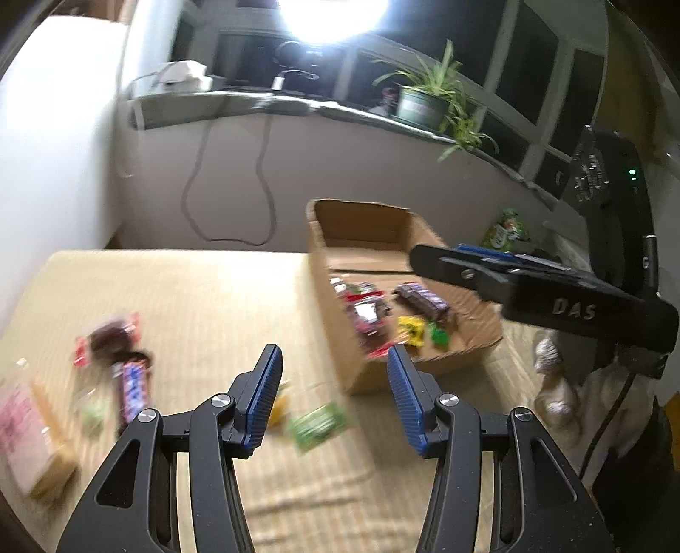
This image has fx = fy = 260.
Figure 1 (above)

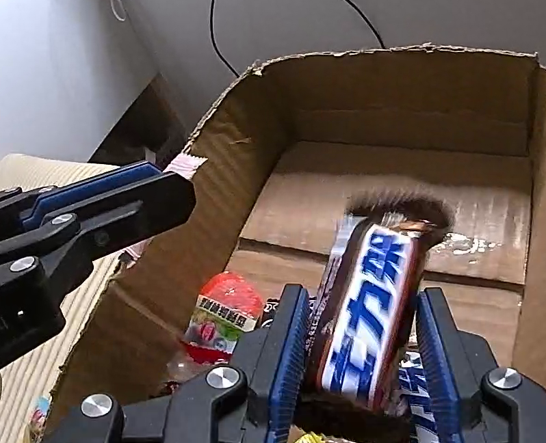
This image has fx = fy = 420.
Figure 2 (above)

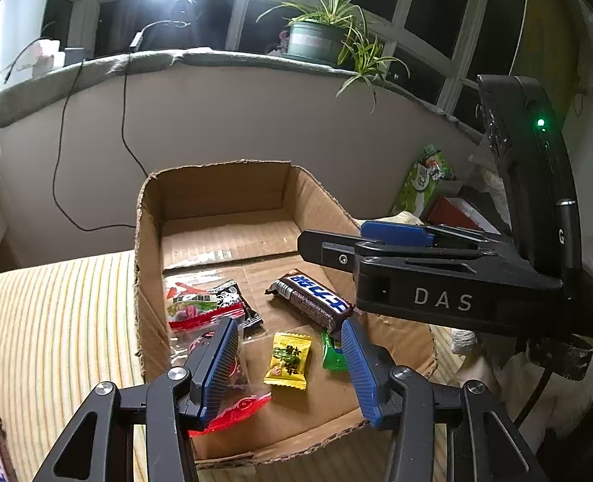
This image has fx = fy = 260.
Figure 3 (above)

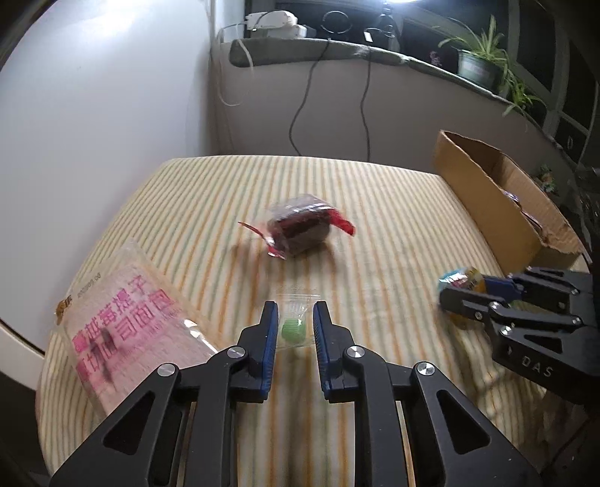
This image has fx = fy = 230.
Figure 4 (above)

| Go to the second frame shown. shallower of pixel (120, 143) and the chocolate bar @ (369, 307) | chocolate bar @ (369, 307) |
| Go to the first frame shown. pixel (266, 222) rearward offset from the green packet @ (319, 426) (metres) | 0.449 |
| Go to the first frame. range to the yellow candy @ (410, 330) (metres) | 0.264 |
